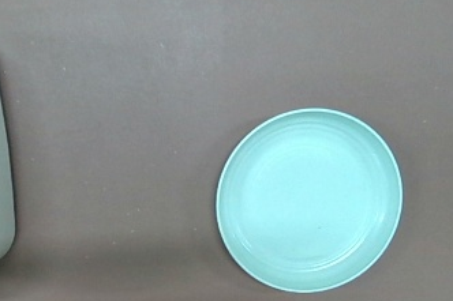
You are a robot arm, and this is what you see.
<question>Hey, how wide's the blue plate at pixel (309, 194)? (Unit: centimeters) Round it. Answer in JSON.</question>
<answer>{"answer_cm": 20}</answer>
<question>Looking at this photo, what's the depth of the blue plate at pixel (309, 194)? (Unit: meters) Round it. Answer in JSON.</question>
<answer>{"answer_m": 0.58}</answer>
